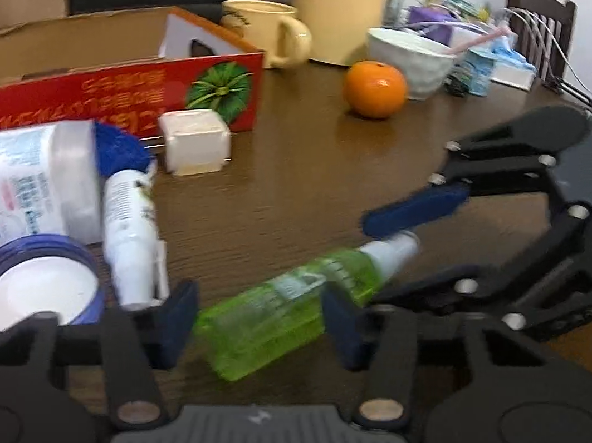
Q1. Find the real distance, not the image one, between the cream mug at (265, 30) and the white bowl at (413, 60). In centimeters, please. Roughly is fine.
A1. Approximately 18 centimeters.

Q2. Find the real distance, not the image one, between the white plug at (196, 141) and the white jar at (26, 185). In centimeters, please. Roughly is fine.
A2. Approximately 13 centimeters.

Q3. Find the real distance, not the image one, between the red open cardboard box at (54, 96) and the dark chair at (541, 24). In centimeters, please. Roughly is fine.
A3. Approximately 113 centimeters.

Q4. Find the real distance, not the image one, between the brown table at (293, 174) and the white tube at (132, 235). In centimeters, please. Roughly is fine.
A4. Approximately 15 centimeters.

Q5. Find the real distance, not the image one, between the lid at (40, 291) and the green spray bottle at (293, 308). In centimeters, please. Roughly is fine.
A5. Approximately 13 centimeters.

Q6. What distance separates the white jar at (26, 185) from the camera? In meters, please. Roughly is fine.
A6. Around 0.18 meters.

